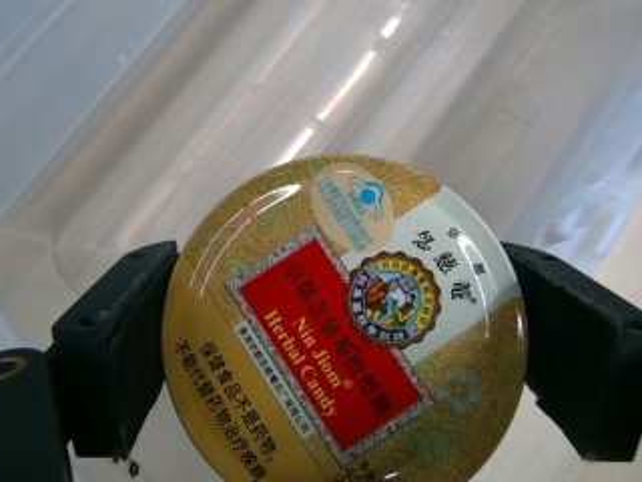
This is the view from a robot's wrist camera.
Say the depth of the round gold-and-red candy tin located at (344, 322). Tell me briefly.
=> Looks like 7.8 cm.
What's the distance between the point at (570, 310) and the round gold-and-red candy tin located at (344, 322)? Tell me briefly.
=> I get 4.0 cm.
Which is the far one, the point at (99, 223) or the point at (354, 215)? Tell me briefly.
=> The point at (99, 223), I'd say.
